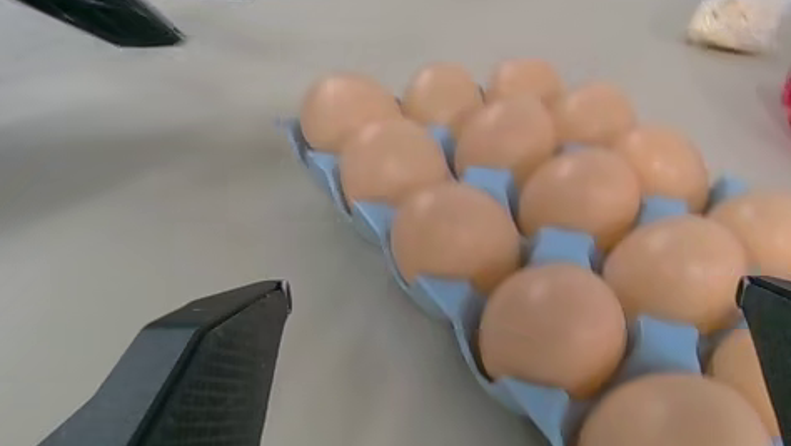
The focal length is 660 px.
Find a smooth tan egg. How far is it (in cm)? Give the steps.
Location: (551, 324)
Edges: (484, 310), (624, 342)
Span in pixels = sqrt((624 - 484)^2 + (342 - 310)^2) = 144 px
True span: about 4.0 cm
Distance = focal length * true span / span in pixels = 660 * 4.0 / 144 = 18.3 cm
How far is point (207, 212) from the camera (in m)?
0.277
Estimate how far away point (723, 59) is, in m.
0.507
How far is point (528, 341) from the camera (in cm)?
17.8
